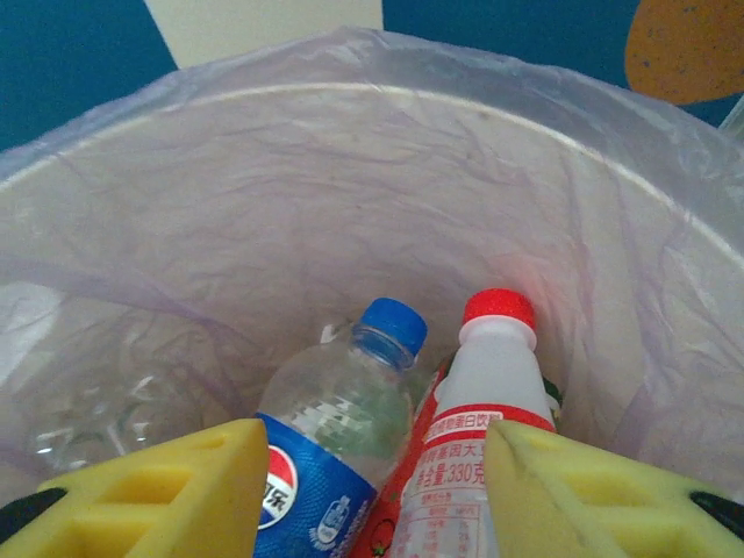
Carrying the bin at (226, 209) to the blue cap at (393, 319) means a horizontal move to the right in the frame.
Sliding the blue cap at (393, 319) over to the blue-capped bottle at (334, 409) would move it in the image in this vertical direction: down.
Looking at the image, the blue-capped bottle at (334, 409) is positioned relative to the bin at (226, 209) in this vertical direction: down.
